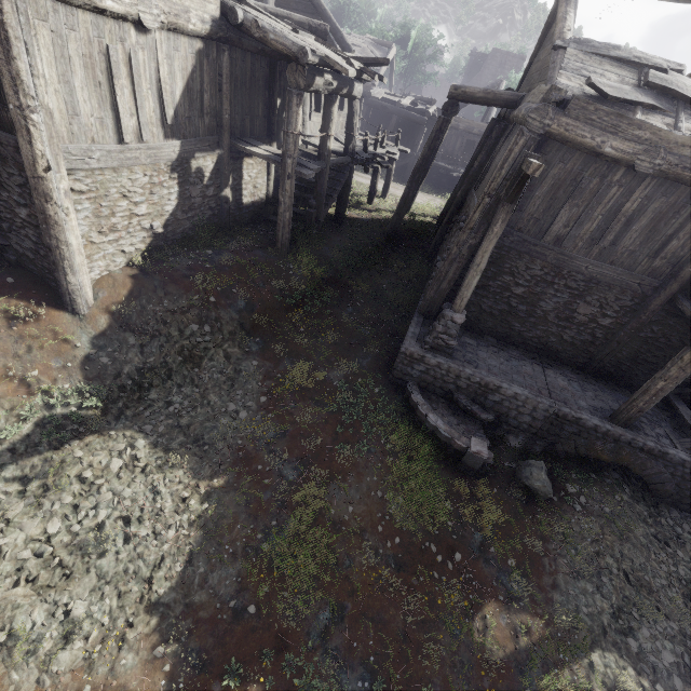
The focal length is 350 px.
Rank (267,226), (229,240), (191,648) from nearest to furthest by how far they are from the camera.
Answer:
(191,648) < (229,240) < (267,226)

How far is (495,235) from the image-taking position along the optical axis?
750cm

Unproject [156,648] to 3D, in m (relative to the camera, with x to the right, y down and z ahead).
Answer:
(-2.79, 4.46, 5.09)

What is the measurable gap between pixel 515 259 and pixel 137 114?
9586 mm

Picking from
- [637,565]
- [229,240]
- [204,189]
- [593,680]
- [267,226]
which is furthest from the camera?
[267,226]

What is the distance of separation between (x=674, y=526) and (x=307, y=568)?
8.82 metres

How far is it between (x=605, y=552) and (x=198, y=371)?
10.1 meters

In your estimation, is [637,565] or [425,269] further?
[425,269]

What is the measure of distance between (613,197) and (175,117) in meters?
10.5

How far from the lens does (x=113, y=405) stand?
292 inches

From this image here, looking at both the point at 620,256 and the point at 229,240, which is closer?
the point at 620,256

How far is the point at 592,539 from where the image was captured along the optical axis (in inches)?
304

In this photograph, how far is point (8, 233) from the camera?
7.07m

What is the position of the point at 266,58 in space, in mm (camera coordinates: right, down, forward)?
(-2358, -8517, 10266)

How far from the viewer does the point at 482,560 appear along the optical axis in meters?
6.96

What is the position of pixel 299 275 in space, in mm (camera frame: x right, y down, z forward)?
(-1463, -2220, 11016)

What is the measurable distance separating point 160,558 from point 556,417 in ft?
29.3

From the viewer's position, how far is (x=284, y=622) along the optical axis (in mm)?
5648

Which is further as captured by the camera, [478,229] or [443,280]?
[443,280]

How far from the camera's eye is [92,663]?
190 inches

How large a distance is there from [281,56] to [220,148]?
12.3 feet

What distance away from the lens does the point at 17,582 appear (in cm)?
521

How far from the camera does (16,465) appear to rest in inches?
242
